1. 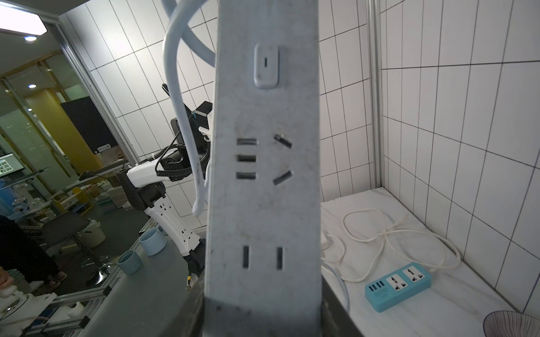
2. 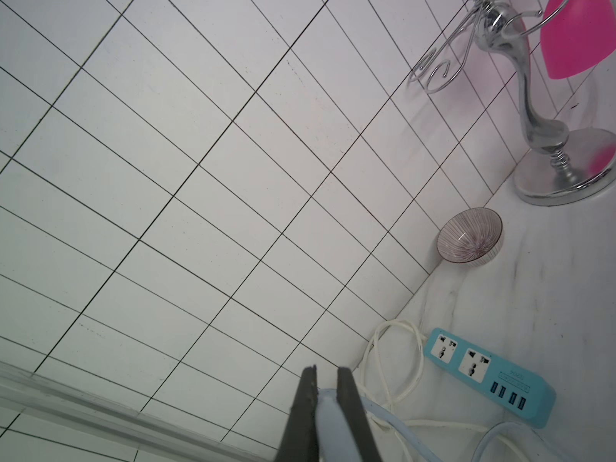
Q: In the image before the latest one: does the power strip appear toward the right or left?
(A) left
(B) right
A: B
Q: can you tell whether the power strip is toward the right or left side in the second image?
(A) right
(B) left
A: A
